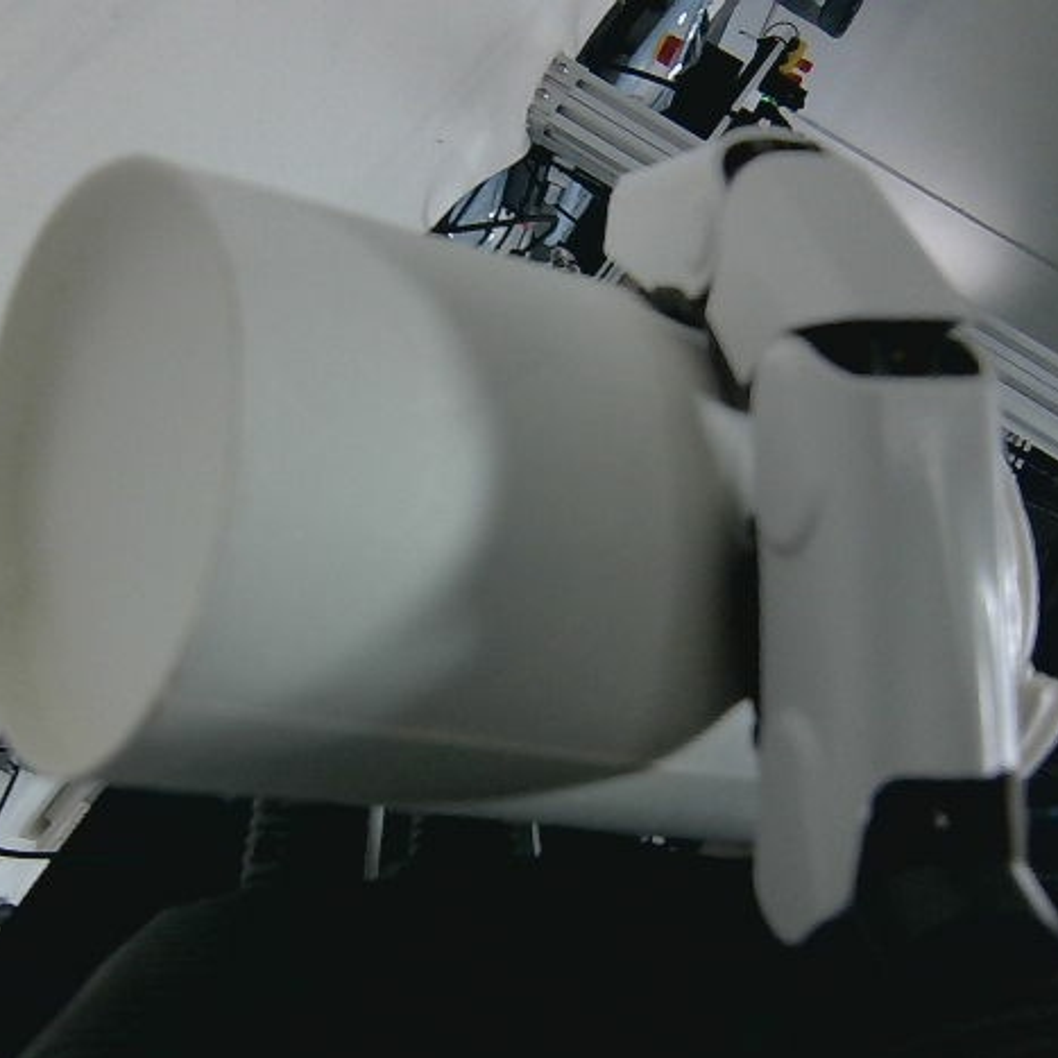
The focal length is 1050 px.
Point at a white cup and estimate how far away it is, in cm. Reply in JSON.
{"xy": [363, 515], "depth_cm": 10.0}
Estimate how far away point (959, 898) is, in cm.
8.8
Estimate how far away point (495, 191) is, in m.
0.903
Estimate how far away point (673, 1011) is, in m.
0.106
